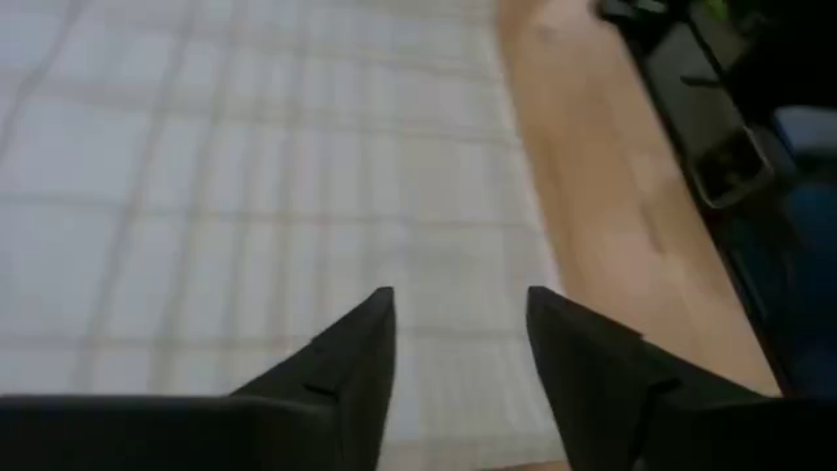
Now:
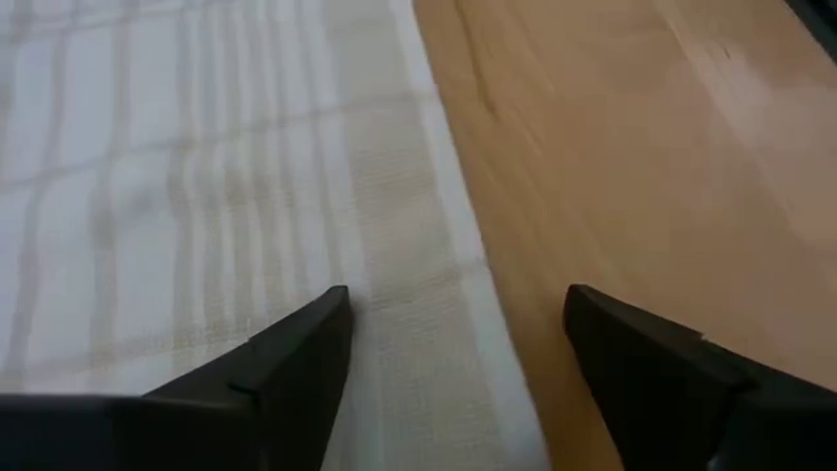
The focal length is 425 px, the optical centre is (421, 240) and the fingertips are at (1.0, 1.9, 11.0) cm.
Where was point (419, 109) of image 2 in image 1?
[535, 238]
